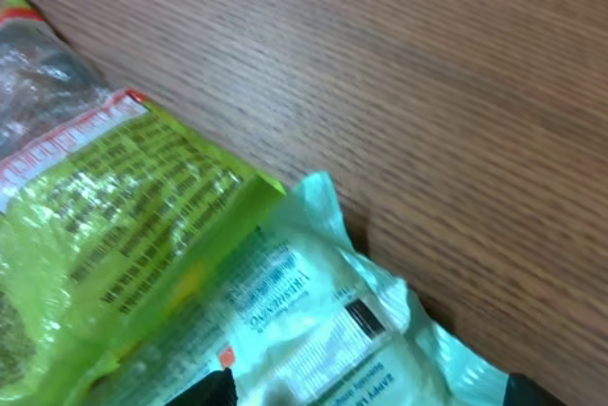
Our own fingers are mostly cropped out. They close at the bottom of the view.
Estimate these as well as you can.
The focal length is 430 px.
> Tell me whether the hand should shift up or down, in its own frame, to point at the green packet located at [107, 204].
Up
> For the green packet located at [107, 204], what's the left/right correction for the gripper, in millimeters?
Left by 69 millimeters
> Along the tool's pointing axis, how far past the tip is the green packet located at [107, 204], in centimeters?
3 centimeters
